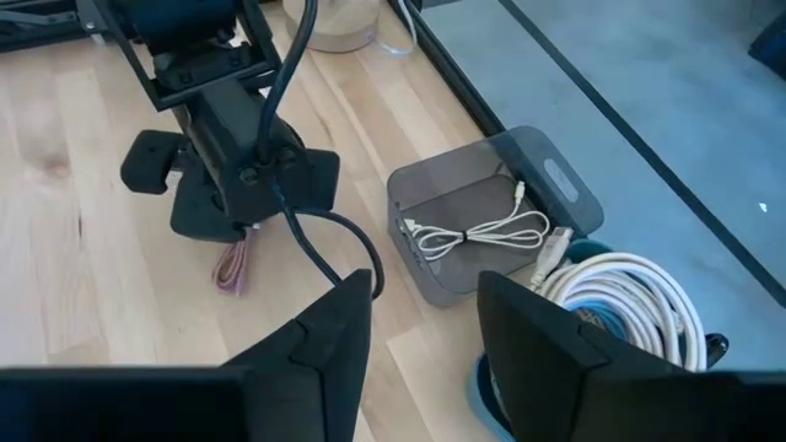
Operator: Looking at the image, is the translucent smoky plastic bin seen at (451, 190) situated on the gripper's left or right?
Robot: right
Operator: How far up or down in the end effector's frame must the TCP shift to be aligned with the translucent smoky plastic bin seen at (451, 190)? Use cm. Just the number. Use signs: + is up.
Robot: -8.4
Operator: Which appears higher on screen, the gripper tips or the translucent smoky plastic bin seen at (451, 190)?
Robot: the translucent smoky plastic bin seen at (451, 190)
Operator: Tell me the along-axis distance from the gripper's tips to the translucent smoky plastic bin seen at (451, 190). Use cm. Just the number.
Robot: 37.1
